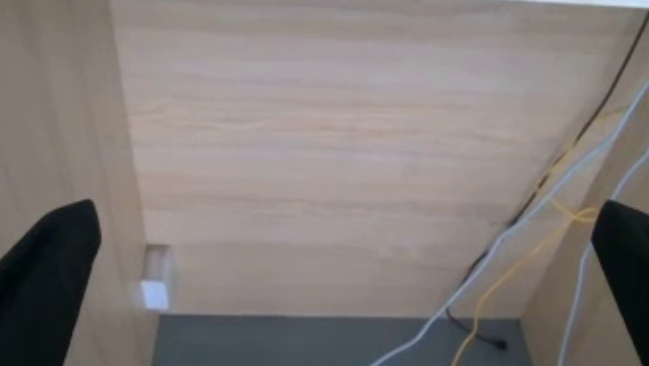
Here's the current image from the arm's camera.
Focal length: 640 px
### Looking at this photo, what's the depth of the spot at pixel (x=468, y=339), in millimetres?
about 1303 millimetres

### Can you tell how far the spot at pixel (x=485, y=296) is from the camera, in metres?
about 1.296 metres

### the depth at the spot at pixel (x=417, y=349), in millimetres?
about 1278 millimetres

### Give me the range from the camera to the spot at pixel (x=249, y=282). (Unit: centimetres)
about 123.4 centimetres

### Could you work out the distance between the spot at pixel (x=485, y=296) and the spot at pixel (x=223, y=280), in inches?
about 20.3 inches

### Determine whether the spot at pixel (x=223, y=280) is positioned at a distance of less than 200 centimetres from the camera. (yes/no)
yes

